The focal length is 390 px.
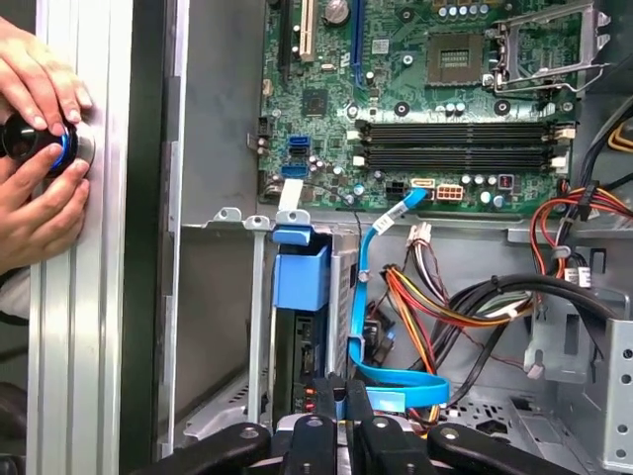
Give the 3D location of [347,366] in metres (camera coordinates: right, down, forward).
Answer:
(0.020, 0.079, 0.249)

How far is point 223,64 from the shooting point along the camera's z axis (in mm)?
281

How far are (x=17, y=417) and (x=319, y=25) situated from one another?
990 mm

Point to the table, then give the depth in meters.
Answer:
[94,346], 0.407 meters

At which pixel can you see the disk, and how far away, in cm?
(299,282), 19.0 cm

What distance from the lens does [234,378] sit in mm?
303

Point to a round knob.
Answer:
(35, 139)

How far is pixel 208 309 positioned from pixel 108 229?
0.649ft

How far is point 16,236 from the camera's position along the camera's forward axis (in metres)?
0.373

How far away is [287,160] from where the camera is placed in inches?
13.22

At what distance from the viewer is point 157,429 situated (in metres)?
0.196

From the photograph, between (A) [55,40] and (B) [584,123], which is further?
(A) [55,40]

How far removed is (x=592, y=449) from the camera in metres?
0.234

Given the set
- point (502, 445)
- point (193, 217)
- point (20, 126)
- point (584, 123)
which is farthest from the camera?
point (20, 126)

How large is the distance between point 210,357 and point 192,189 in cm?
11.6

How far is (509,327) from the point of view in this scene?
312 millimetres

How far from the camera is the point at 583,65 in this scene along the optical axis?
26.3 cm

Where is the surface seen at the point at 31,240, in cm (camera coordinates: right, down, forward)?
(-28.2, -0.2, 38.2)

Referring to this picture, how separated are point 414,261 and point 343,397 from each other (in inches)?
7.02

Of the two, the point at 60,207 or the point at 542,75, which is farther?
the point at 60,207

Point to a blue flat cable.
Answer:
(359,307)
